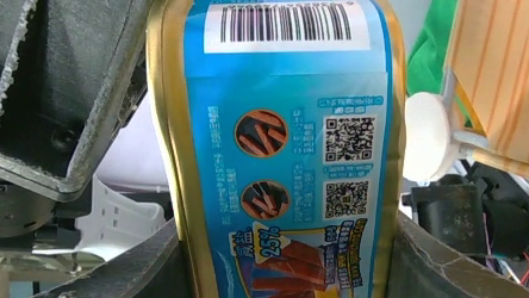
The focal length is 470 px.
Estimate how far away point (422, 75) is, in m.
0.624
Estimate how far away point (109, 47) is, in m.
0.109
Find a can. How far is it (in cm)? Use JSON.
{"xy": [278, 85], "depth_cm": 9.4}
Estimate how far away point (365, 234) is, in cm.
11.3
